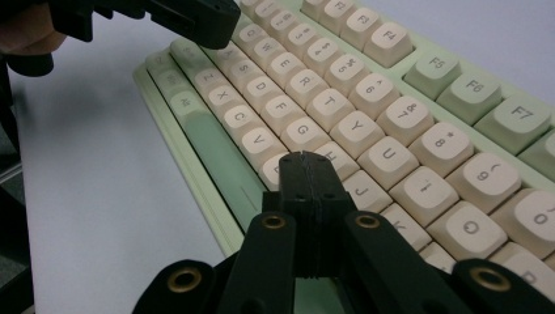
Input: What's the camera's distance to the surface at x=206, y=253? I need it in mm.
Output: Maybe 139 mm.
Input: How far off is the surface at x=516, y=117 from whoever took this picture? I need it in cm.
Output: It's 10.6 cm away.
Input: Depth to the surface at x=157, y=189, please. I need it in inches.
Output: The surface at x=157, y=189 sits about 6.5 in away.
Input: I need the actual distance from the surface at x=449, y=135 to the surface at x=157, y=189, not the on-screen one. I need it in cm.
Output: 14.9 cm or so.
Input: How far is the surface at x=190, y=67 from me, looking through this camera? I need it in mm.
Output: Roughly 172 mm from the viewpoint.
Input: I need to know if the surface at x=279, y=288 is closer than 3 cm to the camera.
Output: no
